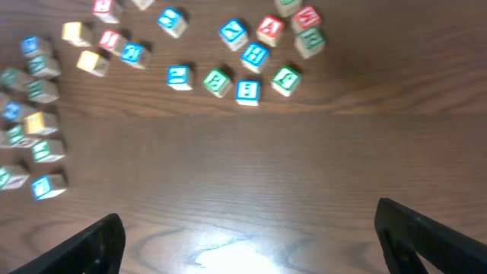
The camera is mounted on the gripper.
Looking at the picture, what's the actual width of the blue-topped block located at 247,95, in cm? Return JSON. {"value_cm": 3.5}
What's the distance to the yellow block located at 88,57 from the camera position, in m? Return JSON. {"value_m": 0.415}
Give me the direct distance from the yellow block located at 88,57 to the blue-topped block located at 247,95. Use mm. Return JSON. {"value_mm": 283}
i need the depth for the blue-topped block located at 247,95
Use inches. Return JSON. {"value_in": 14.2}
